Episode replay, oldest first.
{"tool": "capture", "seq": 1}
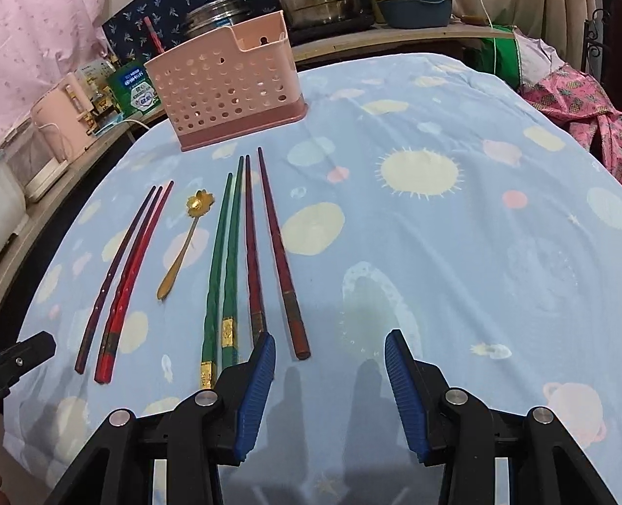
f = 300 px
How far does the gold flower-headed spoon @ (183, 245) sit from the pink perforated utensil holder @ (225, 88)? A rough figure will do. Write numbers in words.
two hundred eleven millimetres
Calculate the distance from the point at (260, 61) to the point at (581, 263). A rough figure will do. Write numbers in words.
three hundred sixty millimetres
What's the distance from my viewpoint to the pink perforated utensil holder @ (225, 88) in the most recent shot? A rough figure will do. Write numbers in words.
three hundred twenty millimetres
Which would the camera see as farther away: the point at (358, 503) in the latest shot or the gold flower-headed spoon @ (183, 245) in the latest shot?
the gold flower-headed spoon @ (183, 245) in the latest shot
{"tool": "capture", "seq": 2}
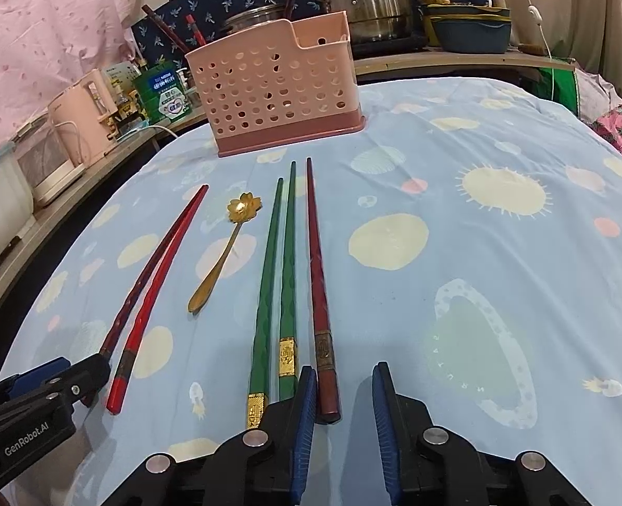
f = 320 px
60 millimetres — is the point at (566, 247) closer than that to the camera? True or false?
false
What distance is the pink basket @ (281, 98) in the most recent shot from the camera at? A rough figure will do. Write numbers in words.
three hundred twenty-nine millimetres
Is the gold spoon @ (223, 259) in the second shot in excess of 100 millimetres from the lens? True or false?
true
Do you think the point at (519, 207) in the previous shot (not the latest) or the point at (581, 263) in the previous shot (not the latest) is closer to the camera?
the point at (581, 263) in the previous shot (not the latest)
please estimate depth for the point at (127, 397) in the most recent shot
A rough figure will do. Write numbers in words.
one hundred forty-three millimetres
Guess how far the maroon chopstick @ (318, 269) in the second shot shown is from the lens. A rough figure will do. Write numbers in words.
one hundred seventy-three millimetres
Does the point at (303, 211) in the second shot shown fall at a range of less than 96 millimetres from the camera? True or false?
false
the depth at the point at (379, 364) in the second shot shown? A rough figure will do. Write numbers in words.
one hundred nine millimetres
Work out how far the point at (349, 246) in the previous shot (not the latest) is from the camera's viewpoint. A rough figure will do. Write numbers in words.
one hundred eighty-four millimetres
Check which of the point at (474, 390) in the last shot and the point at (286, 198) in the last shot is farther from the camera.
the point at (286, 198) in the last shot
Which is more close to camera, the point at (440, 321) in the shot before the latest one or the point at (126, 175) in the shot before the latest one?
the point at (440, 321) in the shot before the latest one
